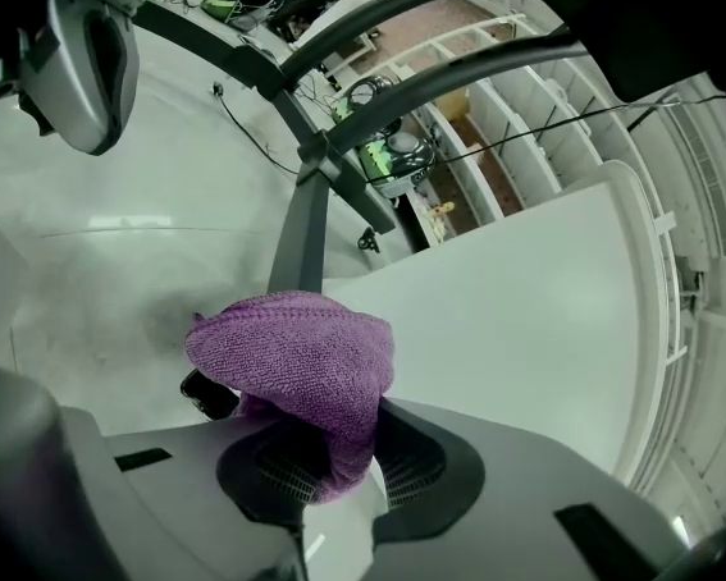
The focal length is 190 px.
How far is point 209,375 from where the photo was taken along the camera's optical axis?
2.82 inches

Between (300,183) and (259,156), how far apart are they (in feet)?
0.604

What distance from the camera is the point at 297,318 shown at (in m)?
0.091

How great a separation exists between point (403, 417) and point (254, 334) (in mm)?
75

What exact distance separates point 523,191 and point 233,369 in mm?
2018

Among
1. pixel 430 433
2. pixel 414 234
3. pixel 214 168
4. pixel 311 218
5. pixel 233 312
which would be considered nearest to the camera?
pixel 430 433

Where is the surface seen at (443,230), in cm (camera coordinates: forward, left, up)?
(124.4, -54.6, 40.7)

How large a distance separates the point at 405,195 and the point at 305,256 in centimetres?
135.3

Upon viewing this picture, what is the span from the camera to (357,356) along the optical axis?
0.089 metres

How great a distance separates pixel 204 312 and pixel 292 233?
0.127 meters

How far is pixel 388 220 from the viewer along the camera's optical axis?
51.3 cm

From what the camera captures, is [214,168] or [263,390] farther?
[214,168]

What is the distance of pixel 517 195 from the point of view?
4.387 ft

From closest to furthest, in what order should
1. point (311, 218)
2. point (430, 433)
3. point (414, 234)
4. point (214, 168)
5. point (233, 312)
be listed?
point (430, 433) < point (233, 312) < point (311, 218) < point (214, 168) < point (414, 234)

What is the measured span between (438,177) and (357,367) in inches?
80.32

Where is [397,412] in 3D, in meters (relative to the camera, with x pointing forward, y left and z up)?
(0.078, -0.016, -0.055)

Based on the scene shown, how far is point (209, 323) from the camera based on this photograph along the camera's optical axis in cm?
7.9

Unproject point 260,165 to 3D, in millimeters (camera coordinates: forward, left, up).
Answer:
(323, 200, 250)

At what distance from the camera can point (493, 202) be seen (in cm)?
97.2

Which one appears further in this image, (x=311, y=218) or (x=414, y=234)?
(x=414, y=234)

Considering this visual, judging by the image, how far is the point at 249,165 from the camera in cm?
29.5

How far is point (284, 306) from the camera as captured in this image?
0.304 feet

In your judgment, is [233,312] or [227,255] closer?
[233,312]
